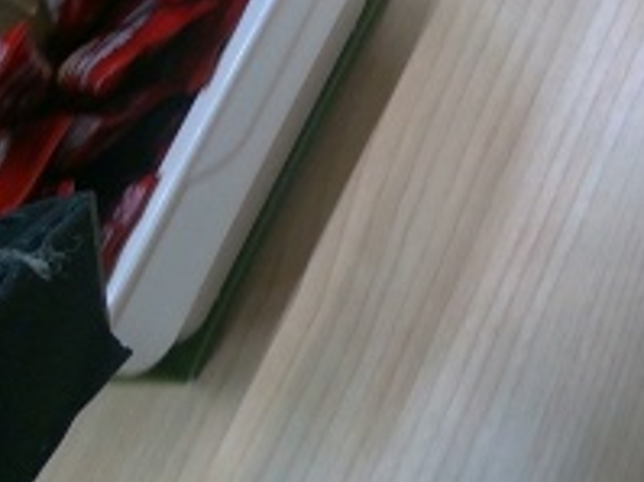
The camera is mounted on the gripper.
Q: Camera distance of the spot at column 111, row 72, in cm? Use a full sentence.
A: The estimated depth of the spot at column 111, row 72 from the camera is 14 cm.
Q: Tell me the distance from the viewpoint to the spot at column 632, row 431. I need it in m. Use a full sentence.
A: The z-distance from the camera to the spot at column 632, row 431 is 0.13 m.
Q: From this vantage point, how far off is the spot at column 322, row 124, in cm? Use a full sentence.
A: The estimated depth of the spot at column 322, row 124 from the camera is 21 cm.
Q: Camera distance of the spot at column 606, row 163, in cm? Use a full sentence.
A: The distance between the lens and the spot at column 606, row 163 is 15 cm.
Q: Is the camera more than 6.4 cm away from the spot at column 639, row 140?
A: yep
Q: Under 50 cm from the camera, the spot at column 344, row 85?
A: yep
